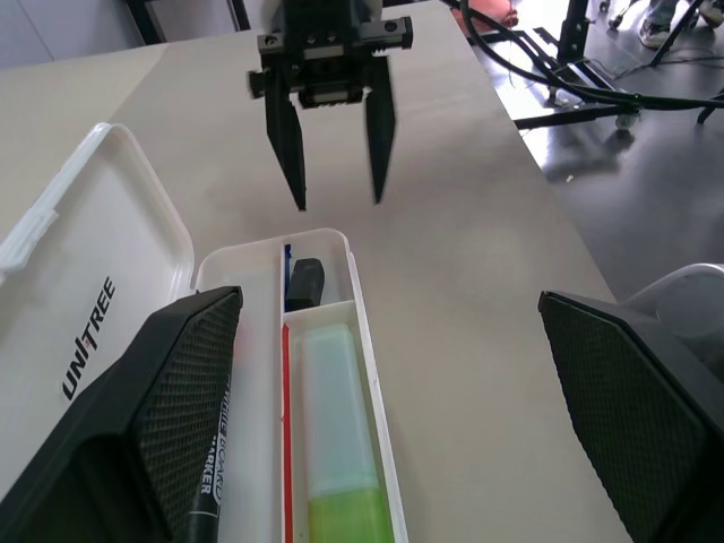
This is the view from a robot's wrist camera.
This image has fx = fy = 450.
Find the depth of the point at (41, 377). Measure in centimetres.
13.6 cm
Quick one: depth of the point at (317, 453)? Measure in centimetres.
16.8 cm
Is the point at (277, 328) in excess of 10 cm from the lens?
yes
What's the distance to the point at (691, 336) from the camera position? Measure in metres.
0.333 m
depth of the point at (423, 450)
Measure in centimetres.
17.9 cm
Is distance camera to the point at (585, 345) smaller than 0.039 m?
no
